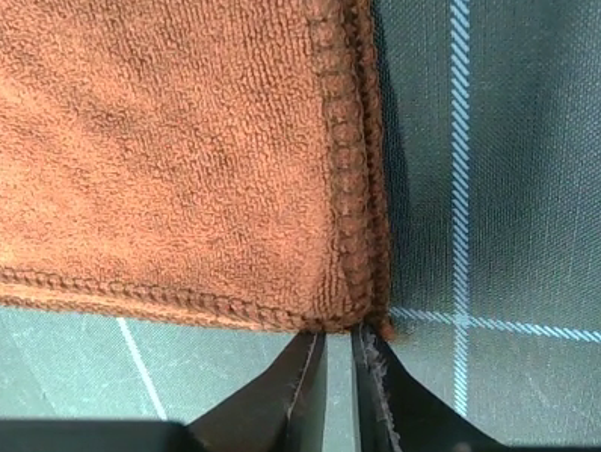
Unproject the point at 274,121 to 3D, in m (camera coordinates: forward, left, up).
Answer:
(0.121, 0.005, 0.021)

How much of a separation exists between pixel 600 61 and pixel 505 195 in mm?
30

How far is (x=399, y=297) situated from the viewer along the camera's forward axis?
0.14 m

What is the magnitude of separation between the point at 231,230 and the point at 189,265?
19 millimetres

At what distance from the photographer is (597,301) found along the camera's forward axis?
0.383 ft

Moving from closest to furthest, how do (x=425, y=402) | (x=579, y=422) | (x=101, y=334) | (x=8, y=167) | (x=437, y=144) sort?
(x=425, y=402)
(x=437, y=144)
(x=579, y=422)
(x=8, y=167)
(x=101, y=334)

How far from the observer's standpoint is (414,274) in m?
0.13

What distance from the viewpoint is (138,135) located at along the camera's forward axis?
135mm

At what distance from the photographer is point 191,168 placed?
0.14 m

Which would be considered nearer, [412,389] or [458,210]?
[412,389]

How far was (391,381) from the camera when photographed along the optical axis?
102mm

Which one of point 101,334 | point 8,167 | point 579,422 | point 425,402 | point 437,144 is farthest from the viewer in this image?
point 101,334

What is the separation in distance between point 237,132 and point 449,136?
0.142 ft

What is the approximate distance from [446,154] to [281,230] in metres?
0.04

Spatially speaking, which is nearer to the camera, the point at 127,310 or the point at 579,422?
the point at 579,422

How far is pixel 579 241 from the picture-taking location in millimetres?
111

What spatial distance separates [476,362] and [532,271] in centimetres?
3.1

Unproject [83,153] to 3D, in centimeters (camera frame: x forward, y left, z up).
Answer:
(14.4, 5.0, 1.7)

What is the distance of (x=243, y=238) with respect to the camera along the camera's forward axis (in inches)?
5.58

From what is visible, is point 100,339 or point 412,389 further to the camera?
point 100,339

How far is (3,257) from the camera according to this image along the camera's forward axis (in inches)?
7.06

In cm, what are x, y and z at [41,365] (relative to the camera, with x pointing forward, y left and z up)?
(21.9, 9.4, -5.1)
